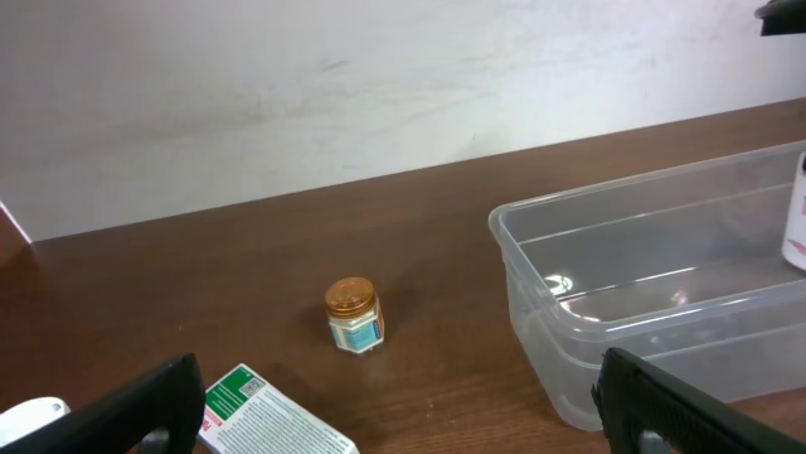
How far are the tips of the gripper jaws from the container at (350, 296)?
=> around 224 mm
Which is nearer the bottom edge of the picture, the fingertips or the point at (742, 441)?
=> the point at (742, 441)
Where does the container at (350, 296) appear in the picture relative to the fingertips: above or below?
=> above
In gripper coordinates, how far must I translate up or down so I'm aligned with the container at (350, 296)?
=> 114 mm down
